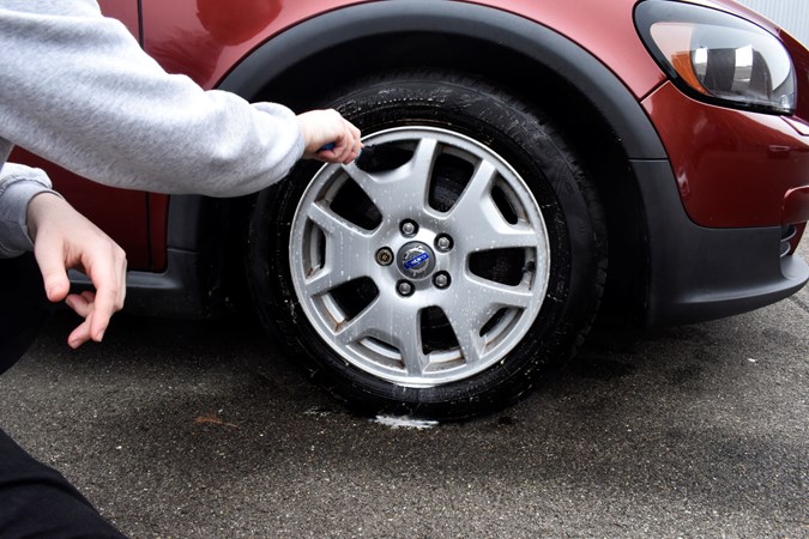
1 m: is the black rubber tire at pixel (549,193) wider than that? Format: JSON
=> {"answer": false}
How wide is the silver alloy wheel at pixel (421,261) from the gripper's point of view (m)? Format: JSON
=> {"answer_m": 0.46}
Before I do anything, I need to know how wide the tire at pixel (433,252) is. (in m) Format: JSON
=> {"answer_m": 0.63}
